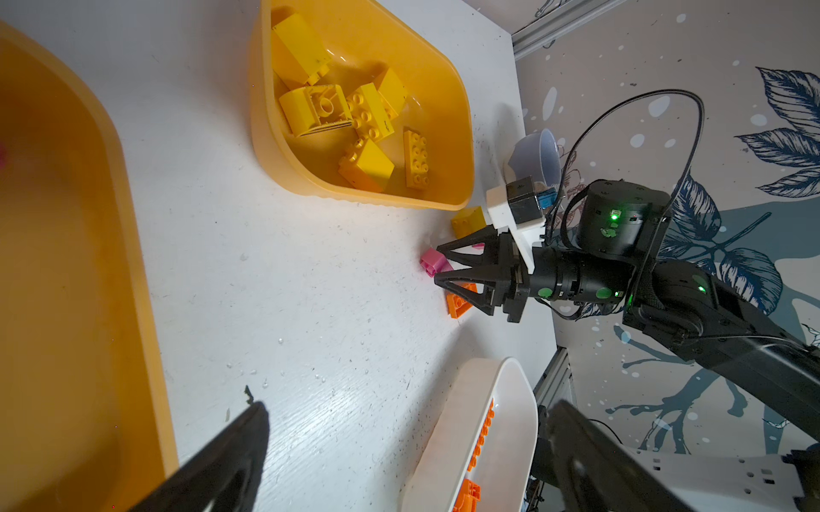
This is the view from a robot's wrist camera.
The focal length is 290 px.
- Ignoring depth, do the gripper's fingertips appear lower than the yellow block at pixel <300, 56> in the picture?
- yes
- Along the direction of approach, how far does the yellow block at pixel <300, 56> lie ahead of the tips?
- around 8.2 inches
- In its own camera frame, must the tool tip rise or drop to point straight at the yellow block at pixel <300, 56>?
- up
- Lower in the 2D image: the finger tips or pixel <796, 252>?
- the finger tips
